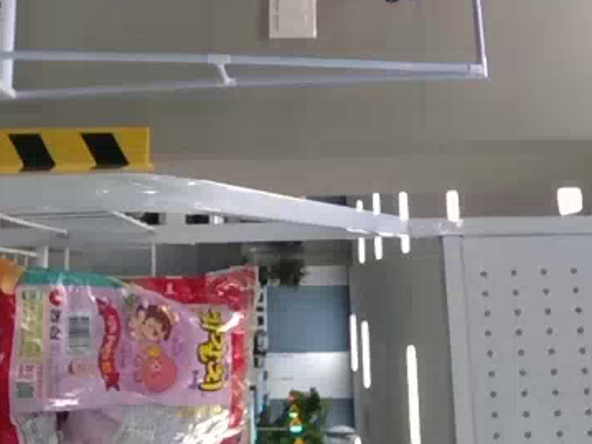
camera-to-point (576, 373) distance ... 54.8 centimetres
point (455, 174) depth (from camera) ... 188.0 centimetres
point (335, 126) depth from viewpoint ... 157.7 centimetres
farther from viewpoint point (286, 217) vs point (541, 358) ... point (541, 358)
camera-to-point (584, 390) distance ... 55.1 centimetres
